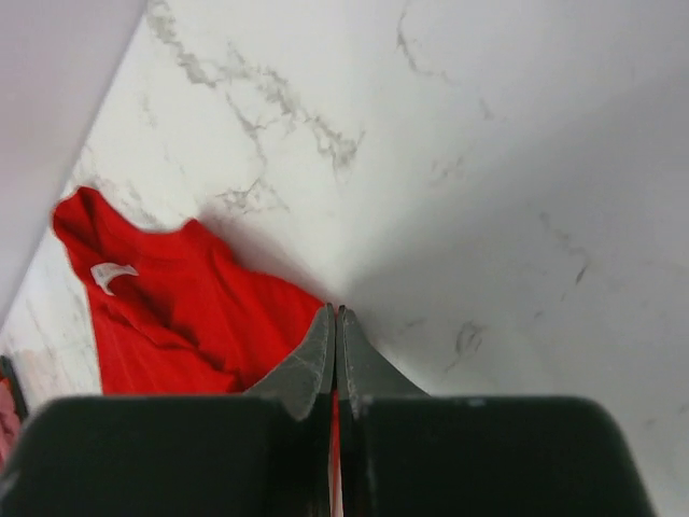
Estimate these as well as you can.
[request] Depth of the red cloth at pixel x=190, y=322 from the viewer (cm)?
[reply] 21.9 centimeters.
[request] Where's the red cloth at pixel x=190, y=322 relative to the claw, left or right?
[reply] Left.
